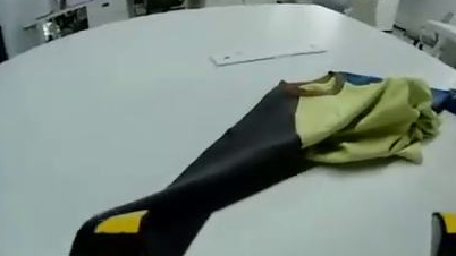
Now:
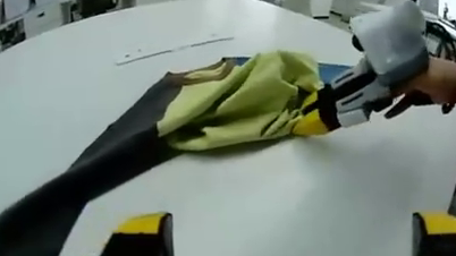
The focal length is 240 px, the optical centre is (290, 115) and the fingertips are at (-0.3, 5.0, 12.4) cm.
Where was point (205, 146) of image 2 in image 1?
[344, 160]
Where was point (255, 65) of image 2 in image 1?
[386, 88]
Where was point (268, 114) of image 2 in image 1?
[395, 135]
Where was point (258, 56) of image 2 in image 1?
[388, 79]
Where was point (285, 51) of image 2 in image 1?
[409, 77]
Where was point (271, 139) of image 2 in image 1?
[392, 157]
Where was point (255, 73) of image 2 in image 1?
[389, 96]
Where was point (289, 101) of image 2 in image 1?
[412, 123]
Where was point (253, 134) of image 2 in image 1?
[384, 151]
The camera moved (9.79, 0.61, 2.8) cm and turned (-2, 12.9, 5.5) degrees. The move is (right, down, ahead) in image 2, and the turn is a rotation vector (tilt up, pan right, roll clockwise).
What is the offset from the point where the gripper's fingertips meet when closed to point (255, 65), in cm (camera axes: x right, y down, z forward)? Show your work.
Same point in image 1: (386, 88)
Lens distortion: too large to triangulate
Depth ~ 28.9 cm
Right of the camera ~ -4.2 cm
Down from the camera ~ -6.2 cm
Offset = (right, down, depth) - fingertips = (-4.2, -6.2, 28.9) - (-0.3, 5.0, 12.4) = (-3.9, -11.2, 16.5) cm
Between the fingers? no
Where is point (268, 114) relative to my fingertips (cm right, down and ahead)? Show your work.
Same point in image 1: (395, 135)
Lens distortion: too large to triangulate
Depth ~ 29.2 cm
Right of the camera = (x - centre x) * depth / focal length = (268 - 290) * 29.2 / 240 = -2.7 cm
Down from the camera = (y - centre y) * depth / focal length = (114 - 115) * 29.2 / 240 = -0.1 cm
Offset = (right, down, depth) - fingertips = (-2.7, -0.1, 29.2) - (-0.3, 5.0, 12.4) = (-2.4, -5.1, 16.8) cm
Between the fingers? no
